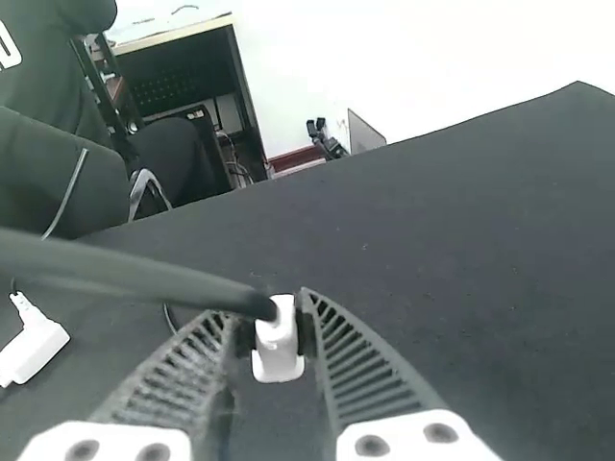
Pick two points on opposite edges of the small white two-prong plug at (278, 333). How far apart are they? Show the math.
True size ≈ 2.5 cm
Endpoints: (278, 295), (278, 382)
Size in pixels = 382 - 295 = 87 px
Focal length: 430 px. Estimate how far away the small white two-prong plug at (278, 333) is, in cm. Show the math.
Depth = focal length * true size / size in pixels = 430 * 2.5 / 87 = 12.4 cm
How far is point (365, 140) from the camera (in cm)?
127.6
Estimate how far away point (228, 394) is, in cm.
9.4
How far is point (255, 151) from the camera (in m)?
1.781
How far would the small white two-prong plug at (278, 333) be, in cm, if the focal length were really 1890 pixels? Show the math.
Depth = focal length * true size / size in pixels = 1890 * 2.5 / 87 = 54.3 cm
